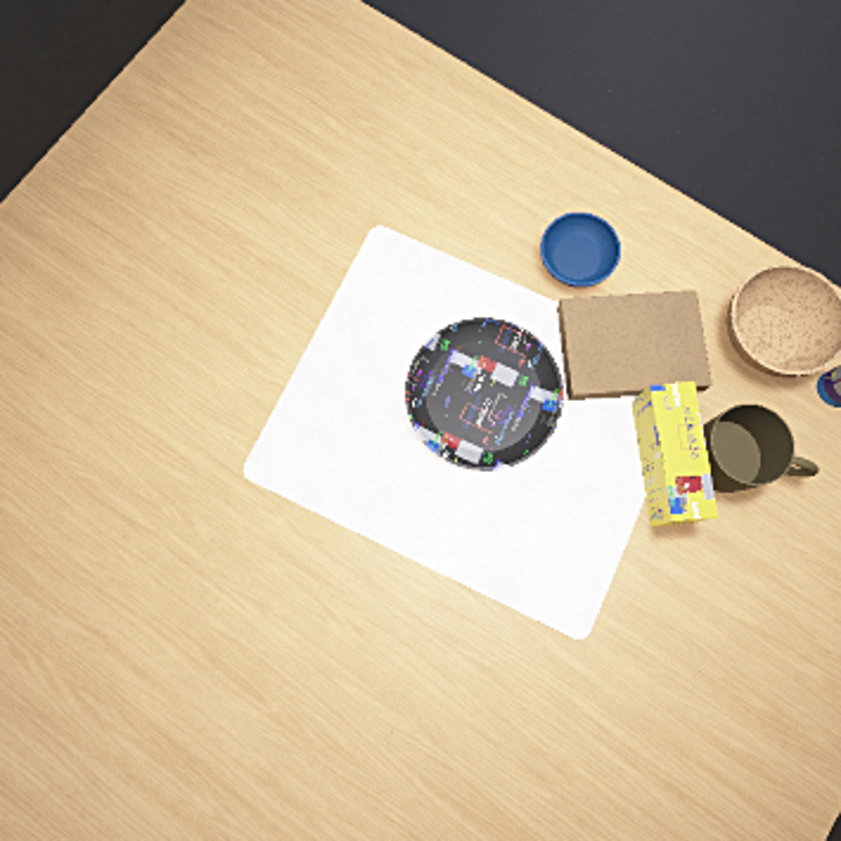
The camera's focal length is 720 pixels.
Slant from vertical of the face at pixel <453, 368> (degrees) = 90
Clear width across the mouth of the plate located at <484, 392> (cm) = 17
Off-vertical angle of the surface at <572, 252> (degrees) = 90
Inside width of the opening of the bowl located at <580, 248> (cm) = 9
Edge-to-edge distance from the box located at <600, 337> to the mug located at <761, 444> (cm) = 3
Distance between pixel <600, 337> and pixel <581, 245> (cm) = 13
